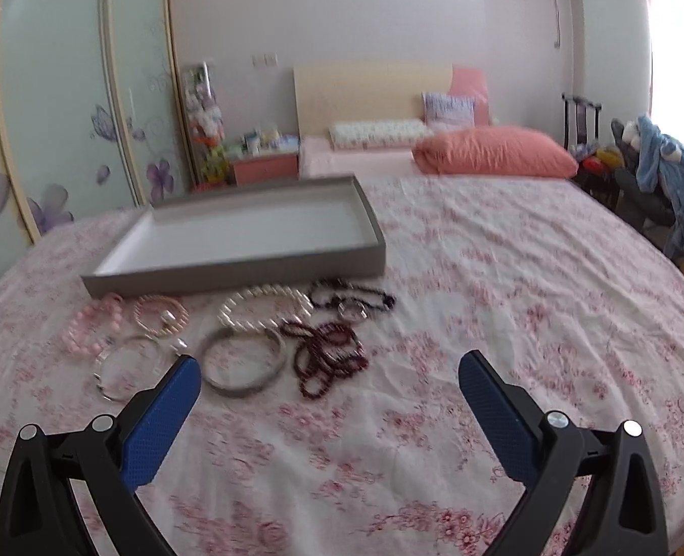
Which is nearer to us in this shot, the surface at [111, 208] or the surface at [280, 153]?
(1) the surface at [111, 208] (2) the surface at [280, 153]

1

Which of the surface at [210, 307] and the surface at [223, 470] is at the greater distance from the camera?
(1) the surface at [223, 470] (2) the surface at [210, 307]

2

Nearer to camera: the surface at [175, 284], or the surface at [243, 102]?
(1) the surface at [243, 102] (2) the surface at [175, 284]

2

distance camera the surface at [114, 100]
(1) 2215 millimetres (2) 1071 millimetres

2

What is the true 3D distance from the surface at [114, 100] to the surface at [210, 307]?
(1) 2451 millimetres (2) 1603 millimetres

2

